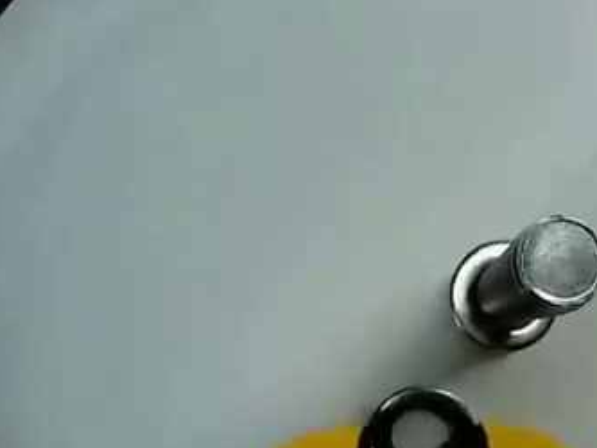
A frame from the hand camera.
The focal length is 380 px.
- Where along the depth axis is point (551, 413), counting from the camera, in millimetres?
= 98
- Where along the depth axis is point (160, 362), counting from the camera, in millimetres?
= 152
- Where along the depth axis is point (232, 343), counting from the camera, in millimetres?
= 144
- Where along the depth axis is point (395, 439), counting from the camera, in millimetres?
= 114
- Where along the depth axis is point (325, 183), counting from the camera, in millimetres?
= 150
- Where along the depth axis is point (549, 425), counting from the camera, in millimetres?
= 97
